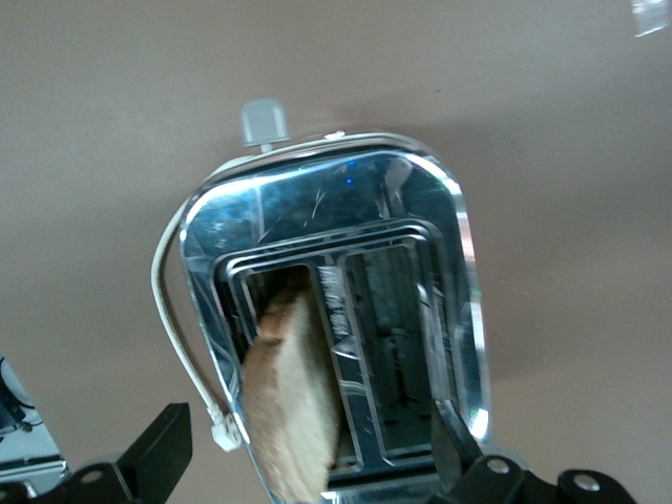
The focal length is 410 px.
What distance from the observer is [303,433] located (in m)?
0.21

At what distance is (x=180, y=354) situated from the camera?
0.43m

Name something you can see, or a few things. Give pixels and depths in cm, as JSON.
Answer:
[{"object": "bread slice", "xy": [293, 404], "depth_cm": 20.0}]

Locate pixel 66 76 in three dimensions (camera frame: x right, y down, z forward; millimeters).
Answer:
(-236, -156, 349)

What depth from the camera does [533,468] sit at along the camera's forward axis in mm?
477

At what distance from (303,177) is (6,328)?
0.43 meters

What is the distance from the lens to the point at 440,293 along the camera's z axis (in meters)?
0.21

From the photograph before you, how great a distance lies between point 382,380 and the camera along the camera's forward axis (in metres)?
0.23

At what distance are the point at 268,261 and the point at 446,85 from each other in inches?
9.42

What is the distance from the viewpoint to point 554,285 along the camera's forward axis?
1.316ft

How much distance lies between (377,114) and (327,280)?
20.3 centimetres

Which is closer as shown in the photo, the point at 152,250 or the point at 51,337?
the point at 152,250

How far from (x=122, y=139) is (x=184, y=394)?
0.28m

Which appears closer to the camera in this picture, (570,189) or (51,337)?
(570,189)

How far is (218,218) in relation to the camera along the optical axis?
0.20m

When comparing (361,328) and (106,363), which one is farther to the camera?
(106,363)

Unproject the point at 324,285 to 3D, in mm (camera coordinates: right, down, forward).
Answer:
(-7, 15, 209)

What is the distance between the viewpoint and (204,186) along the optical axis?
0.657ft
